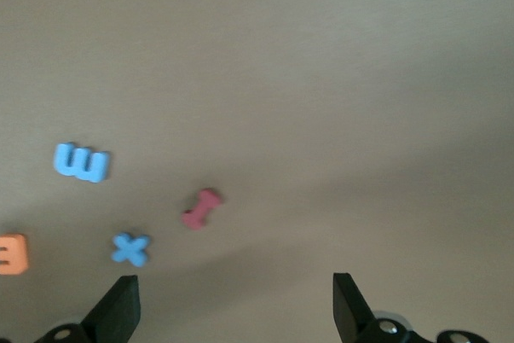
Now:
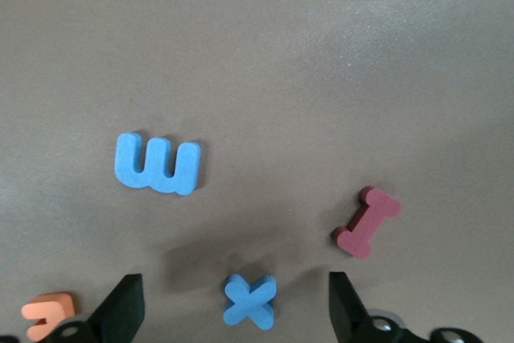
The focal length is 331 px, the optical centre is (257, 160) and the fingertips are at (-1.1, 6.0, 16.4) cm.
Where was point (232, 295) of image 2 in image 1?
[119, 244]
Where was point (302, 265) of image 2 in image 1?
[163, 231]
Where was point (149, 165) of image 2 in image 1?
[75, 163]
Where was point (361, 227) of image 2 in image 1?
[195, 212]
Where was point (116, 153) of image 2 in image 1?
[55, 154]
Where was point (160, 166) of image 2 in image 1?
[81, 165]
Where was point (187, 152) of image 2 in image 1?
[97, 158]
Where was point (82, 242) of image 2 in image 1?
[33, 204]
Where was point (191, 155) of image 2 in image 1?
[99, 160]
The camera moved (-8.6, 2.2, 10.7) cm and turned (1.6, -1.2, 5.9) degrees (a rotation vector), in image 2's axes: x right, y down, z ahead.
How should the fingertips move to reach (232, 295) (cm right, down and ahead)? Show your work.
Same point in image 1: (119, 244)
Lens distortion: small
Corrected for the turn = (119, 244) rotated by (-1.6, 1.2, -5.9) degrees = (136, 267)
Disparity in x = 136 - 232 = -96 px
Pixels from centre = 136 - 257 = -121 px
Depth = (focal length × move right - pixels from centre × move ahead) / disparity = (331 × (-8.6) - (-121) × 10.7) / (-96) = (-2846.6 - (-1294.7)) / (-96) = -1551.9 / (-96) = 16.2 cm
Right of the camera = (x - centre x) × depth / focal length = (232 - 257) × 16.2 / 331 = -1.2 cm
Down from the camera = (y - centre y) × depth / focal length = (295 - 160) × 16.2 / 331 = 6.6 cm
Offset = (right, down, depth) - fingertips = (-1.2, 6.6, 16.2) - (-1.1, 6.0, 16.4) = (-0.1, 0.6, -0.2) cm
Is that point where the fingertips would close? yes
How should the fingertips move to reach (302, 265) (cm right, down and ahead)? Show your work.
Same point in image 1: (163, 231)
Lens distortion: small
Corrected for the turn = (163, 231) rotated by (-1.6, 1.2, -5.9) degrees = (178, 249)
Disparity in x = 178 - 302 = -124 px
Pixels from centre = 178 - 257 = -79 px
Depth = (focal length × move right - pixels from centre × move ahead) / disparity = (331 × (-8.6) - (-79) × 10.7) / (-124) = (-2846.6 - (-845.3)) / (-124) = -2001.3 / (-124) = 16.1 cm
Right of the camera = (x - centre x) × depth / focal length = (302 - 257) × 16.1 / 331 = 2.2 cm
Down from the camera = (y - centre y) × depth / focal length = (265 - 160) × 16.1 / 331 = 5.1 cm
Offset = (right, down, depth) - fingertips = (2.2, 5.1, 16.1) - (-1.1, 6.0, 16.4) = (3.3, -0.9, -0.3) cm
Is that point where the fingertips would close? maybe
